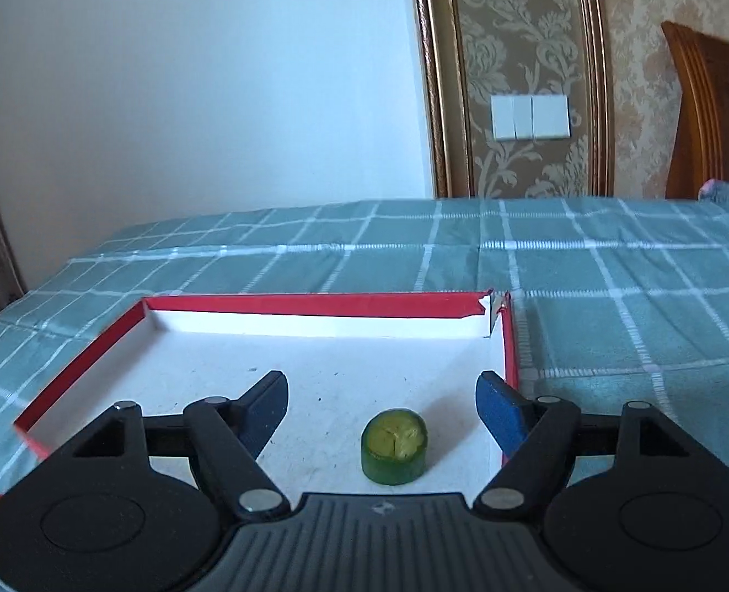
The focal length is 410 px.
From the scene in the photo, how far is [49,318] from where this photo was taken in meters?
0.43

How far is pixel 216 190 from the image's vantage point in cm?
88.1

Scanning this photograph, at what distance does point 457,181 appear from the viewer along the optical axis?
78.8 cm

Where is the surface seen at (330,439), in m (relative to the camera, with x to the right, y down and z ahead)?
(-0.020, 0.084, 0.230)

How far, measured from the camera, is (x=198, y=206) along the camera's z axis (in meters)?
0.90

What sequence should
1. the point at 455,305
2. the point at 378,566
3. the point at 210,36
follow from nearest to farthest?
1. the point at 378,566
2. the point at 455,305
3. the point at 210,36

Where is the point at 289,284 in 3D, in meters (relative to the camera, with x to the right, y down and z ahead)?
(-0.077, -0.011, 0.419)

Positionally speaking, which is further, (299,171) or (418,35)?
(299,171)

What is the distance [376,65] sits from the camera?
0.76 metres

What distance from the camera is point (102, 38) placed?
688 mm

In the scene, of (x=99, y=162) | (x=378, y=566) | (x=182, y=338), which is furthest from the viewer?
(x=99, y=162)

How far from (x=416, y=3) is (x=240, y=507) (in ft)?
2.68

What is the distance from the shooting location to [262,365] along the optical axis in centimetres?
29.7

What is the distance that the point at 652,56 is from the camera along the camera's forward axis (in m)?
0.69

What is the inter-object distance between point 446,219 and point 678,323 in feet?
1.05

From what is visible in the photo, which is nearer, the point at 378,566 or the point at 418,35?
the point at 378,566

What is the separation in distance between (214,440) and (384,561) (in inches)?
1.69

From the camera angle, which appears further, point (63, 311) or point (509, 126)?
point (509, 126)

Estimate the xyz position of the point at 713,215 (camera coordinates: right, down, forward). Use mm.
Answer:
(506, -113, 432)

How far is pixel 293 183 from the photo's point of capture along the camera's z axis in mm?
877

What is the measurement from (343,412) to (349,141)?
710 millimetres

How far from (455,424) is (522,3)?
0.80 m

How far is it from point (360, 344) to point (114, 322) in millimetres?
221
